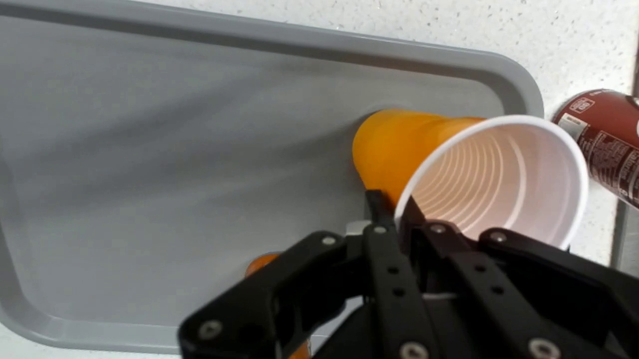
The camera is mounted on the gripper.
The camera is 251 millimeters above the counter.
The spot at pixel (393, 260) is 173 millimeters above the counter.
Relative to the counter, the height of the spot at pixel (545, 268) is 172 millimeters.
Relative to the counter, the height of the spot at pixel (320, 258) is 164 millimeters.
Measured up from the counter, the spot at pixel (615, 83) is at 0 millimeters.
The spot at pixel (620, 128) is 54 millimeters above the counter.
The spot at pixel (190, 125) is 0 millimeters above the counter.
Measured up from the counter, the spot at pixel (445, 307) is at 187 millimeters.
